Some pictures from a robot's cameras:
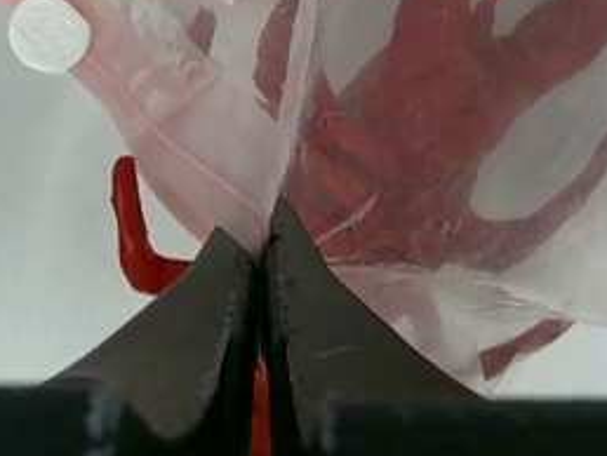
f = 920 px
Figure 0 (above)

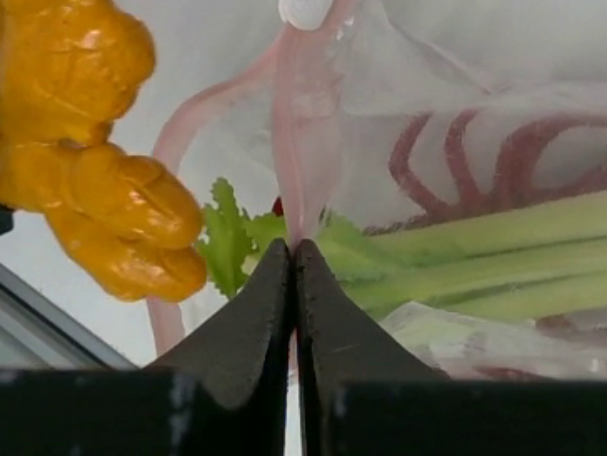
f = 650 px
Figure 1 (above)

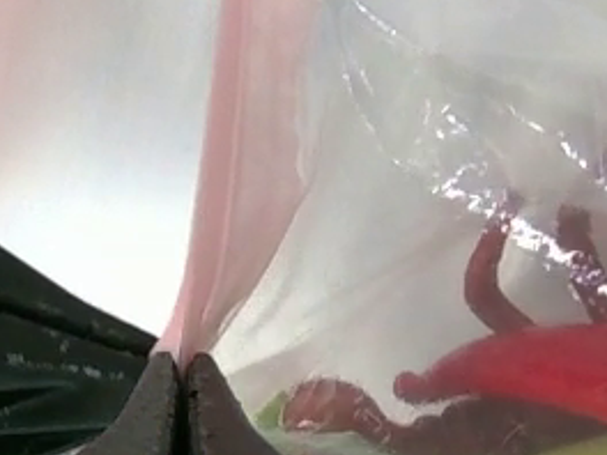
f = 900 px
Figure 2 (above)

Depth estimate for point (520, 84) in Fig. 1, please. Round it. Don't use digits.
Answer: Thirty-eight centimetres.
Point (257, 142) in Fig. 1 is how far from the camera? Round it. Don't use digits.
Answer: Forty centimetres.
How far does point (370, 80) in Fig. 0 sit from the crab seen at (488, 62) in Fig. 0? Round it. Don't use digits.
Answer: Five centimetres.
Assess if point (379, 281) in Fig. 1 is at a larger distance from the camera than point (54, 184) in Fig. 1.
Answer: Yes.
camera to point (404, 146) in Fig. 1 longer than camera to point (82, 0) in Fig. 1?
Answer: Yes.
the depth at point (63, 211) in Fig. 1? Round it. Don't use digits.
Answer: Twenty centimetres.
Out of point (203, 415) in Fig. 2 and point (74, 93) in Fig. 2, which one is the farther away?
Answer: Point (74, 93) in Fig. 2.
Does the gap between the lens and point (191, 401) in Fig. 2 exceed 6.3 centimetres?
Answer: Yes.
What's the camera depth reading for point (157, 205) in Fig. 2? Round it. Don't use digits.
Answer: Thirty-nine centimetres.
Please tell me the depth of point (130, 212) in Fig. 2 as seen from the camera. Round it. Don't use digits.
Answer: Thirty-nine centimetres.
